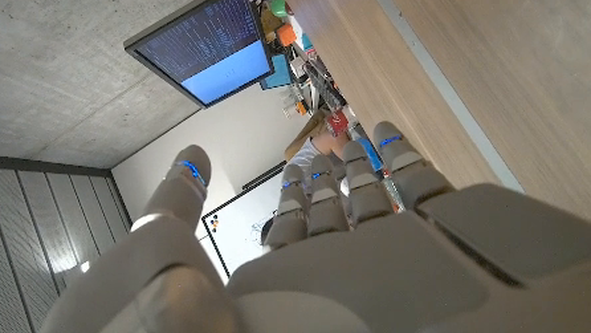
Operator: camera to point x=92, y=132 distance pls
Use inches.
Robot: I'd estimate 68.0 inches.
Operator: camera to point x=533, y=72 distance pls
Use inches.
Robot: I'd estimate 7.3 inches.
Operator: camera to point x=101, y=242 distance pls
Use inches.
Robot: I'd estimate 72.3 inches.
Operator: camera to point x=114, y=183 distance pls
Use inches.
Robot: I'd estimate 89.6 inches.
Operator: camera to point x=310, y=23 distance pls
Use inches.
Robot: I'd estimate 19.4 inches.
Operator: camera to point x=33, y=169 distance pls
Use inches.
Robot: I'd estimate 62.2 inches.
